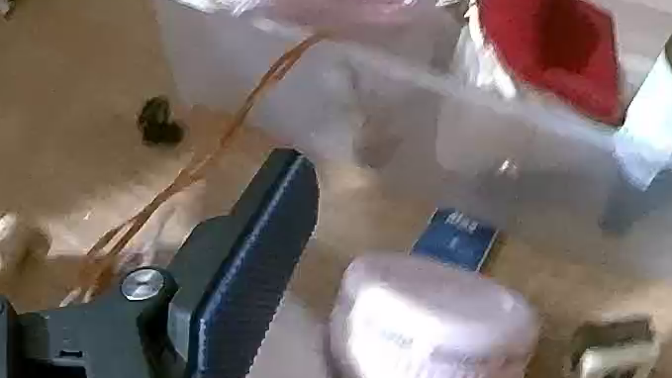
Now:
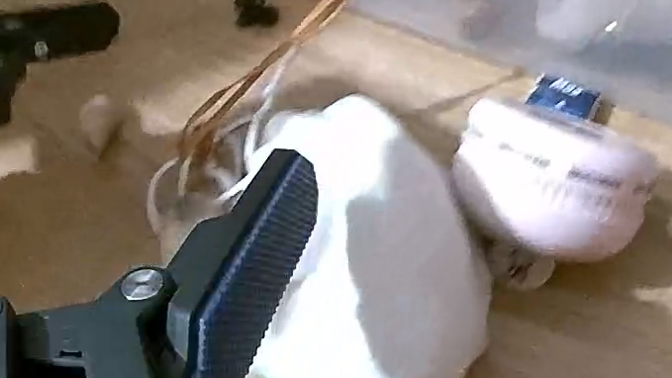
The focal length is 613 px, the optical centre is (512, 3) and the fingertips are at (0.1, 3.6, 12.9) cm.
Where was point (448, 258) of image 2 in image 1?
out of view
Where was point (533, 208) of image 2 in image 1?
out of view
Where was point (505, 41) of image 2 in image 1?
[403, 168]
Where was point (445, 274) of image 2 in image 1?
out of view
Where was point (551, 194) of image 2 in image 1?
[414, 372]
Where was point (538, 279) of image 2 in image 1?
out of view
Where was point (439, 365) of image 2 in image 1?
out of view
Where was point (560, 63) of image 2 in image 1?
[457, 195]
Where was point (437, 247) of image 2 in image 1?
out of view
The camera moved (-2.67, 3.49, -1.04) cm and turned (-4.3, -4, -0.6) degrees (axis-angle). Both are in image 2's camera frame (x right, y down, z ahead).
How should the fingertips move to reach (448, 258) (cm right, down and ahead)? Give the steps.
Same point in image 1: out of view, so can't triangulate
Depth by eye ~ 14.7 cm
Right of the camera ~ -1.6 cm
Down from the camera ~ 6.6 cm
Offset = (right, down, depth) - fingertips = (-1.6, 6.6, 14.7) - (0.1, 3.6, 12.9) = (-1.7, 3.0, 1.8) cm
Between the fingers? no
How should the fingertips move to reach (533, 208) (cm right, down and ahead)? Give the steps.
Same point in image 1: out of view, so can't triangulate
Depth by eye ~ 15.8 cm
Right of the camera ~ 0.6 cm
Down from the camera ~ 5.5 cm
Offset = (right, down, depth) - fingertips = (0.6, 5.5, 15.8) - (0.1, 3.6, 12.9) = (0.5, 1.9, 2.9) cm
Between the fingers? no
